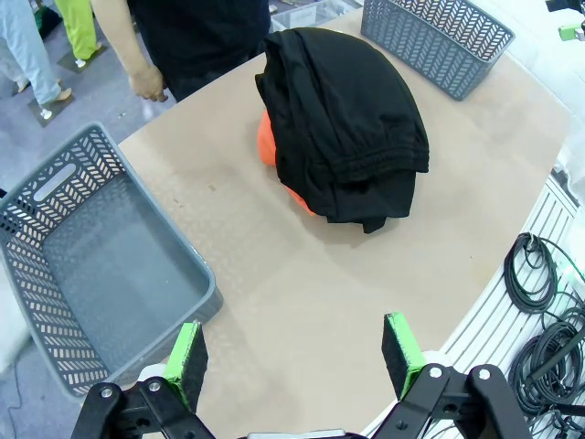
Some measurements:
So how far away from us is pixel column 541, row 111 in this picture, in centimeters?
61.0 centimeters
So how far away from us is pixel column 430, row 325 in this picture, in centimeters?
42.8 centimeters
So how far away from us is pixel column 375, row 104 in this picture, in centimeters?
36.5 centimeters
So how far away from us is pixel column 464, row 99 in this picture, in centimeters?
59.4 centimeters
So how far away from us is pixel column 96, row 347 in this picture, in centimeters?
39.1 centimeters
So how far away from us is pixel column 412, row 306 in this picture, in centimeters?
43.8 centimeters
